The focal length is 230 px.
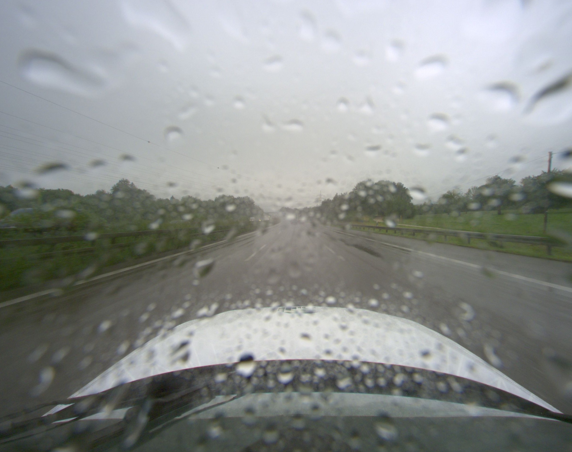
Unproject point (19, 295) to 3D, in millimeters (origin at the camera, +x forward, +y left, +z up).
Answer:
(5564, 6106, -1576)

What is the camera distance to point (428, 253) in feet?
32.0

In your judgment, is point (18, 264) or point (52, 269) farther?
point (52, 269)

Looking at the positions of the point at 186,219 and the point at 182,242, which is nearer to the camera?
the point at 182,242

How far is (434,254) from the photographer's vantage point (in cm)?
961

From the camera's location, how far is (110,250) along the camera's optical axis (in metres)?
8.47

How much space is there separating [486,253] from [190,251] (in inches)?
540

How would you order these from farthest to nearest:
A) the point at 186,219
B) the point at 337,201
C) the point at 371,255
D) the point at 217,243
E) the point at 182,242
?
the point at 337,201 > the point at 186,219 > the point at 217,243 > the point at 182,242 > the point at 371,255

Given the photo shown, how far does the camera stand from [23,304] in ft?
19.0

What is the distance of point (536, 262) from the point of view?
7.59m

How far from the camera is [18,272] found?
565 centimetres

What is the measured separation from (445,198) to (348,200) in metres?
28.7

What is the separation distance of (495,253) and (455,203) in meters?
72.7

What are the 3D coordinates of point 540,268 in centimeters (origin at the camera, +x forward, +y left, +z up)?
(651, -742, -122)

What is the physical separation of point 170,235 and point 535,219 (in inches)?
1812

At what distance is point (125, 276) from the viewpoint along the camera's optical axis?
8.93 metres

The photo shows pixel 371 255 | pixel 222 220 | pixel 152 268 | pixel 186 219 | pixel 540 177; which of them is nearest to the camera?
pixel 371 255

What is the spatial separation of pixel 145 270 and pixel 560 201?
74.1m

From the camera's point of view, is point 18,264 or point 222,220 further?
point 222,220

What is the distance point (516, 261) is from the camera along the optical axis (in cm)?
763

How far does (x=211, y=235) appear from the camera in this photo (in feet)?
60.3

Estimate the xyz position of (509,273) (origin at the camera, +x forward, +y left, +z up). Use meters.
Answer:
(6.06, -6.04, -1.25)

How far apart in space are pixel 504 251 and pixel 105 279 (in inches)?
620
